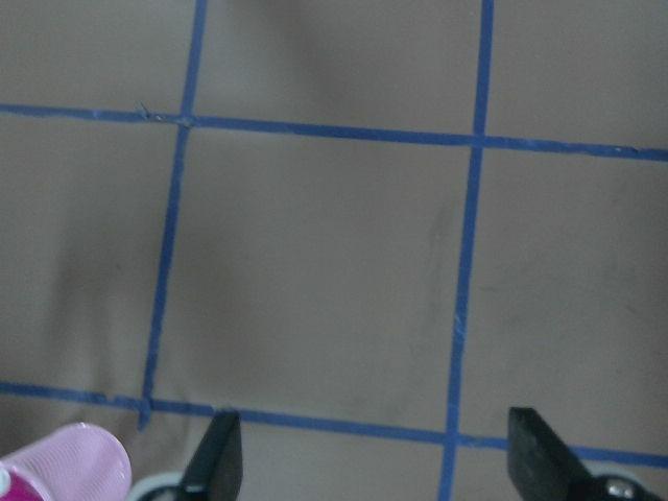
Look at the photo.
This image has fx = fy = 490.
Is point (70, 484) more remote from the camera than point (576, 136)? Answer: No
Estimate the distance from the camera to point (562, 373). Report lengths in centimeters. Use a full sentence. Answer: The photo places point (562, 373) at a depth of 37.7 centimetres.
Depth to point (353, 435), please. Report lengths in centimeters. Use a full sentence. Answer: From the lens, point (353, 435) is about 38.4 centimetres away.
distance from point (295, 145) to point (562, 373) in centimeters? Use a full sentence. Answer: The direct distance between point (295, 145) and point (562, 373) works out to 27.8 centimetres.
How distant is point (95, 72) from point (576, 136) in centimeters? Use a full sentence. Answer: Point (95, 72) lies at a distance from point (576, 136) of about 40.5 centimetres.
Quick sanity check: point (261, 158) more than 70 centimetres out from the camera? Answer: No
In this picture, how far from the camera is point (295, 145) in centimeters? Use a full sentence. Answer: From the look of it, point (295, 145) is 40.1 centimetres from the camera.
